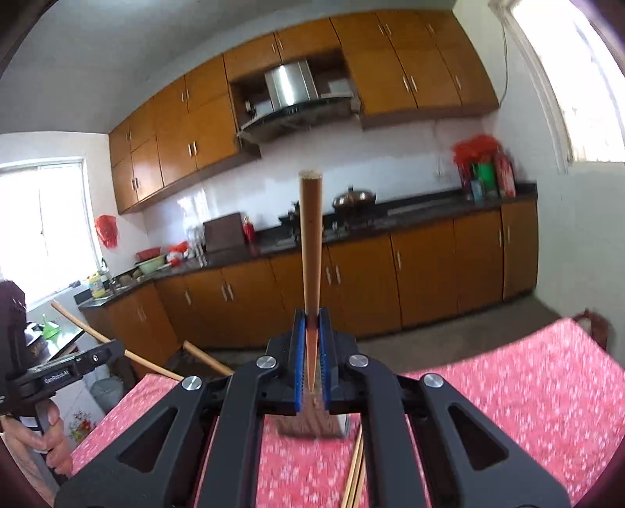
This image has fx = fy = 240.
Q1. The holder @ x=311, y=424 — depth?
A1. about 0.32m

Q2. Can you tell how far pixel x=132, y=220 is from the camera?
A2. about 2.18m

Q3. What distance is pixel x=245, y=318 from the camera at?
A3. about 1.69m

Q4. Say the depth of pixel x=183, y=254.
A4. about 2.21m

